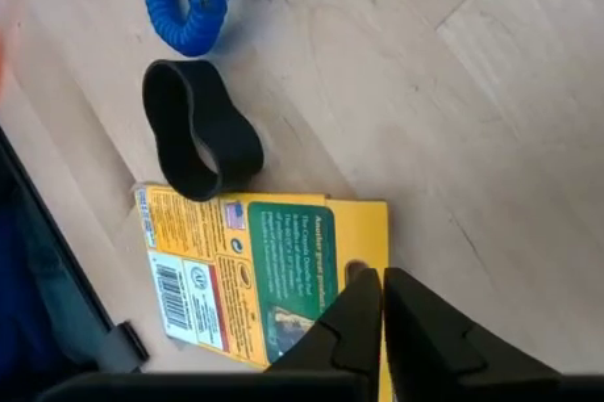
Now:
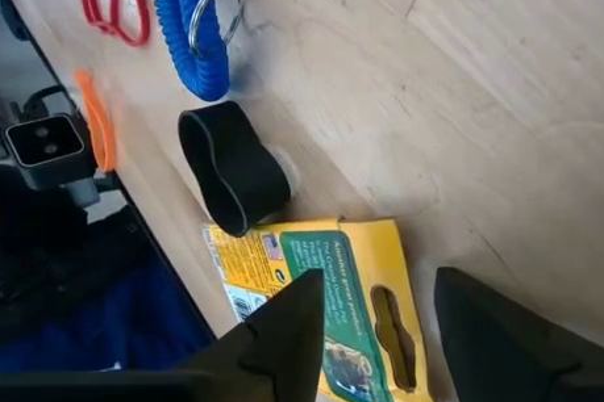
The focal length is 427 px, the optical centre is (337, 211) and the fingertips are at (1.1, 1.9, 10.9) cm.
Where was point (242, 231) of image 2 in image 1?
[205, 197]
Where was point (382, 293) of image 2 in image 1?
[356, 268]
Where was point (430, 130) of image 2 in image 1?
[434, 130]
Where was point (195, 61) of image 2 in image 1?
[187, 10]
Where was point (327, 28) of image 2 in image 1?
[347, 17]
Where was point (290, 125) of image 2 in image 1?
[277, 99]
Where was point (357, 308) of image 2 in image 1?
[326, 280]
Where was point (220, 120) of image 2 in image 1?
[204, 78]
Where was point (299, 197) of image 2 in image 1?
[269, 169]
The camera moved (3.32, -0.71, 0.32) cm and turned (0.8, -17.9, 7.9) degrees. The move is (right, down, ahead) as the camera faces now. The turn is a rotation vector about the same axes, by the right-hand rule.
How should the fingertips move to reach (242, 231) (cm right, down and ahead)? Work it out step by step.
Same point in image 1: (205, 197)
Lens distortion: small
With the camera's turn undone = (205, 197) rotated by (-0.8, 17.9, -7.9) degrees = (342, 212)
Disparity in x = 342 - 242 = 100 px
Pixels from centre = 342 - 337 = 5 px
Depth = (focal length * move right - pixels from centre * move ahead) / disparity = (427 * 3.32 - 5 * 0.32) / 100 = (1417.64 - 1.6) / 100 = 1416.04 / 100 = 14.2 cm
Right of the camera = (x - centre x) * depth / focal length = (242 - 337) * 14.2 / 427 = -3.2 cm
Down from the camera = (y - centre y) * depth / focal length = (231 - 211) * 14.2 / 427 = 0.7 cm
Offset = (right, down, depth) - fingertips = (-3.2, 0.7, 14.2) - (1.1, 1.9, 10.9) = (-4.3, -1.2, 3.3) cm
Between the fingers? no
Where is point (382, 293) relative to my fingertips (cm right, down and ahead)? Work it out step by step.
Same point in image 1: (356, 268)
Lens distortion: small
With the camera's turn undone = (356, 268) rotated by (-0.8, 17.9, -7.9) degrees = (505, 265)
Disparity in x = 505 - 382 = 123 px
Pixels from centre = 505 - 337 = 168 px
Depth = (focal length * move right - pixels from centre * move ahead) / disparity = (427 * 3.32 - 168 * 0.32) / 123 = (1417.64 - 53.76) / 123 = 1363.88 / 123 = 11.1 cm
Right of the camera = (x - centre x) * depth / focal length = (382 - 337) * 11.1 / 427 = 1.2 cm
Down from the camera = (y - centre y) * depth / focal length = (293 - 211) * 11.1 / 427 = 2.1 cm
Offset = (right, down, depth) - fingertips = (1.2, 2.1, 11.1) - (1.1, 1.9, 10.9) = (0.1, 0.2, 0.2) cm
Between the fingers? yes
